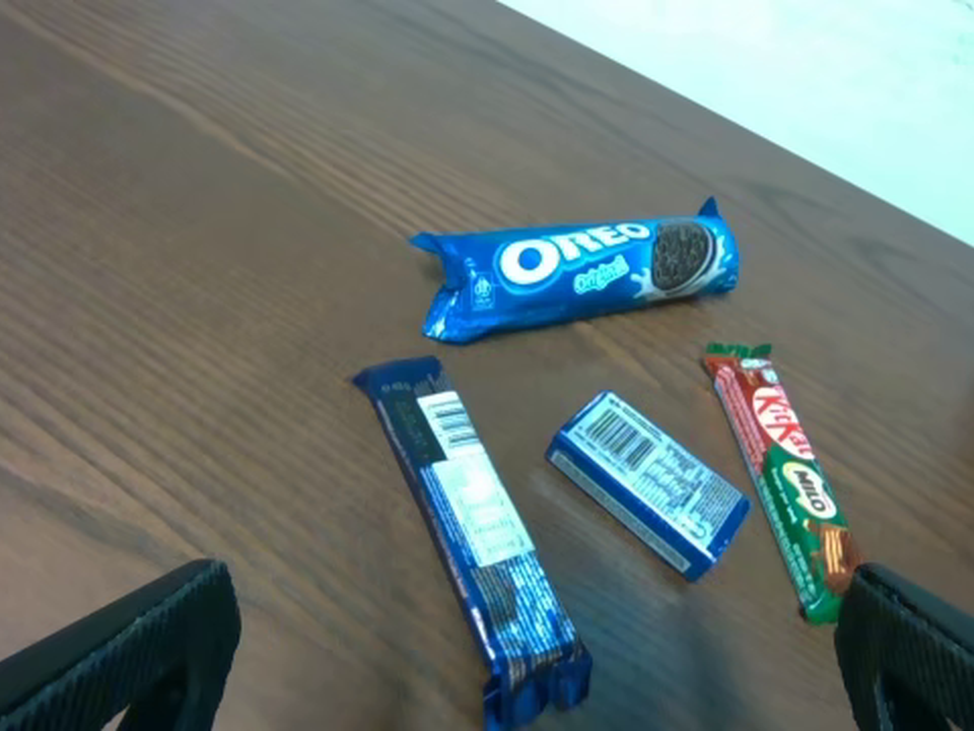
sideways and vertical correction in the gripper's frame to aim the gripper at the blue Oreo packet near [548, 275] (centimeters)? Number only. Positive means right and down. (0.7, 2.2)
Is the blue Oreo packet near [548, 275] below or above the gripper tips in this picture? above
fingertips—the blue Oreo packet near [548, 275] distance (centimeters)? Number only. 21.8
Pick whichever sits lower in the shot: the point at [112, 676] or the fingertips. the point at [112, 676]
